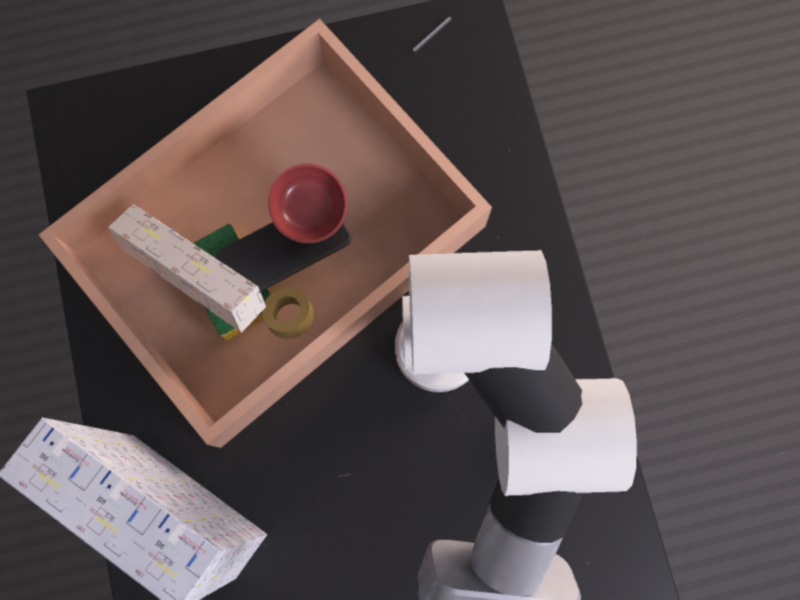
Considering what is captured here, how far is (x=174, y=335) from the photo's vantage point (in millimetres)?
1036

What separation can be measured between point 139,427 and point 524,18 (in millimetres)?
1516

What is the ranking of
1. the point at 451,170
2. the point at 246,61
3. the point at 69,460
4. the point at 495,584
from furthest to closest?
the point at 246,61 > the point at 451,170 > the point at 69,460 > the point at 495,584

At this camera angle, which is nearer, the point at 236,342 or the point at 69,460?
the point at 69,460

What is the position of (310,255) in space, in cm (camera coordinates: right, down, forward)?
(-9.9, -4.9, 99.6)

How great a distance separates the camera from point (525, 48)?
2131mm

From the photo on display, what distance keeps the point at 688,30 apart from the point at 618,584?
156.8cm

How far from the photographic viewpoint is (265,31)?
2.137 m

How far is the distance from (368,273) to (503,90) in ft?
0.934

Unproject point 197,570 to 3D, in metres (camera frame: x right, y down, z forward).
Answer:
(-0.164, 0.219, 0.726)

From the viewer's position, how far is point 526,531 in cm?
61.3

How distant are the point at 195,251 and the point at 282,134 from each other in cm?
20.8

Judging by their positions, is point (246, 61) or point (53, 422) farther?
point (246, 61)

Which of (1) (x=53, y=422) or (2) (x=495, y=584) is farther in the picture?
(1) (x=53, y=422)

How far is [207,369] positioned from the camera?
1.028 meters

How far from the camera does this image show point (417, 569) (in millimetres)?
987

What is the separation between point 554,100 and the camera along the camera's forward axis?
2104 mm

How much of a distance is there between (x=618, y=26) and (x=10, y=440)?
1680mm

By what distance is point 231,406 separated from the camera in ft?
3.344

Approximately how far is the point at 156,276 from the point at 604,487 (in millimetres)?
640

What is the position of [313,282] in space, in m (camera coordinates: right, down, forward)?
(-0.101, -0.020, 1.049)

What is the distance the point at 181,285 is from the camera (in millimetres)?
971

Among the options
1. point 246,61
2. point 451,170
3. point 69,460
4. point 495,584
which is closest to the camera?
point 495,584
